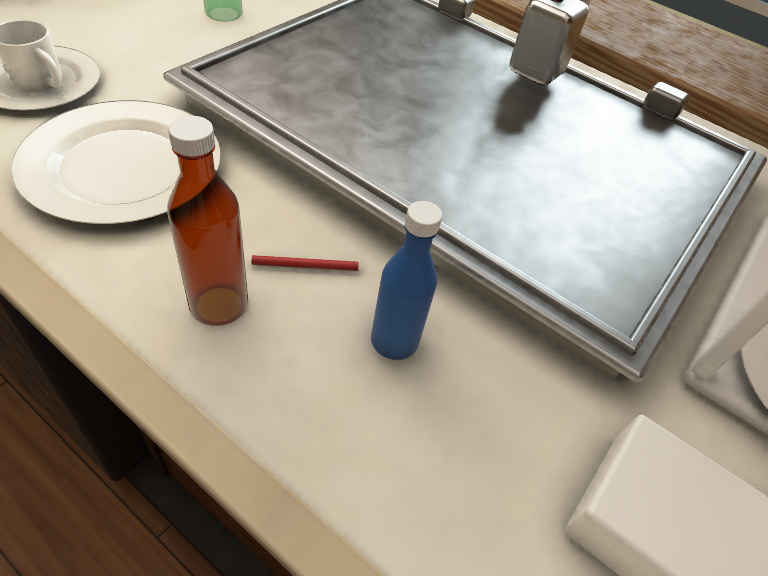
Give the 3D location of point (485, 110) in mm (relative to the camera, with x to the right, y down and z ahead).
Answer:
(158, -277, 897)

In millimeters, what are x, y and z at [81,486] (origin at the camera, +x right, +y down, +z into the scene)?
(-744, 488, 1416)

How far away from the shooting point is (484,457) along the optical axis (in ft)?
1.905

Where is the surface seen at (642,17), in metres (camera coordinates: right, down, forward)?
(0.657, -0.687, 1.462)

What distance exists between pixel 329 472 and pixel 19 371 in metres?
1.051

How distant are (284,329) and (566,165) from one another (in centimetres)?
47.3

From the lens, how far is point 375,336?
62.9cm

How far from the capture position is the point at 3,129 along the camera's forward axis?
809 mm

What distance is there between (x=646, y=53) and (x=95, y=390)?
140.2cm

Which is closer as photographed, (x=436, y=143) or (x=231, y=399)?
(x=231, y=399)

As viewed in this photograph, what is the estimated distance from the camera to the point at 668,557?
0.479 metres

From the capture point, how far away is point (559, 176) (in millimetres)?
812

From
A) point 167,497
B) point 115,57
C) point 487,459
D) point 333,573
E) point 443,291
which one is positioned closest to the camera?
point 333,573

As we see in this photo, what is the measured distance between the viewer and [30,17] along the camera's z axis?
1004 millimetres

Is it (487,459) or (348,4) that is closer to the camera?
(487,459)

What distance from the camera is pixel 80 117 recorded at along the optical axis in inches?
32.20

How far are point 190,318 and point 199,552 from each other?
0.929 meters

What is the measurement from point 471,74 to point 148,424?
73.8 centimetres

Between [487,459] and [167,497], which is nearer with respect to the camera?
[487,459]

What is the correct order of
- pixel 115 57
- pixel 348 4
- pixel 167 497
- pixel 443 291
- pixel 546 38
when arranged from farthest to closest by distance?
pixel 167 497
pixel 348 4
pixel 115 57
pixel 546 38
pixel 443 291

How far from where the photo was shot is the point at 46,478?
1.418 metres

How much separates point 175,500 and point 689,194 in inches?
49.26

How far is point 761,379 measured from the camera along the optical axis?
63.6 cm
